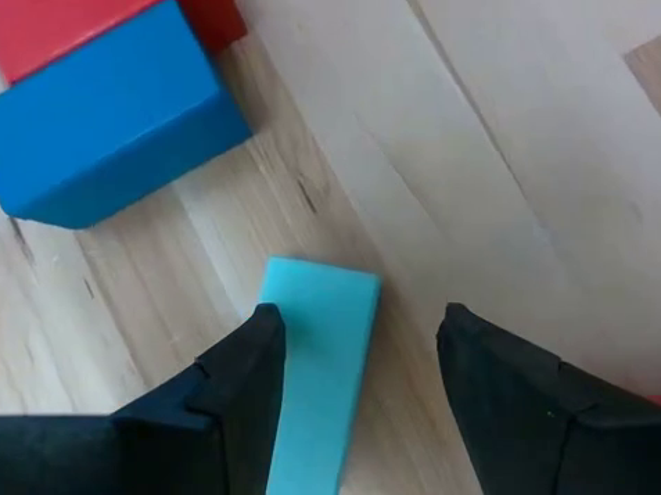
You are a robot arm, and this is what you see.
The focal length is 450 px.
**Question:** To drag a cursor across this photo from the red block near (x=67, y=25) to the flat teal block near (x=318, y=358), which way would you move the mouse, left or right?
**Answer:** right

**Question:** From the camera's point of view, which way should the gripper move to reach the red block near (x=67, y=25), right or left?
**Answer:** left

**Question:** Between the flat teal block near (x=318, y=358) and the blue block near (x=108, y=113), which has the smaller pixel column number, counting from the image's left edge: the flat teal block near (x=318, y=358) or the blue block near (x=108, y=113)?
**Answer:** the blue block

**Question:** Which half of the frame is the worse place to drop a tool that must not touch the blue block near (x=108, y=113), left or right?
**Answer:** left

